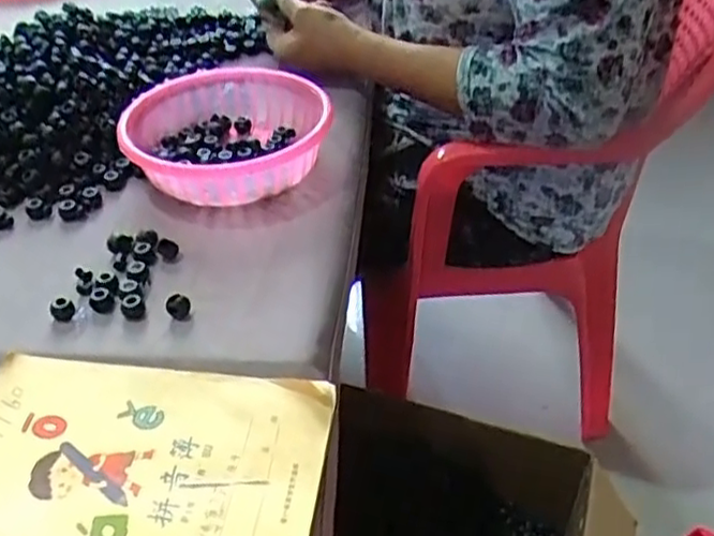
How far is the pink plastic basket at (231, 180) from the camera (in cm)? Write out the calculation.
Endpoints: (116, 137), (333, 120)
True size ~ 17.9 cm
Size in the image = sqrt((333 - 116)**2 + (137 - 120)**2) = 218 px
Focal length ~ 740 px
Distance = focal length * true size / size in the image = 740 * 17.9 / 218 = 60.8 cm
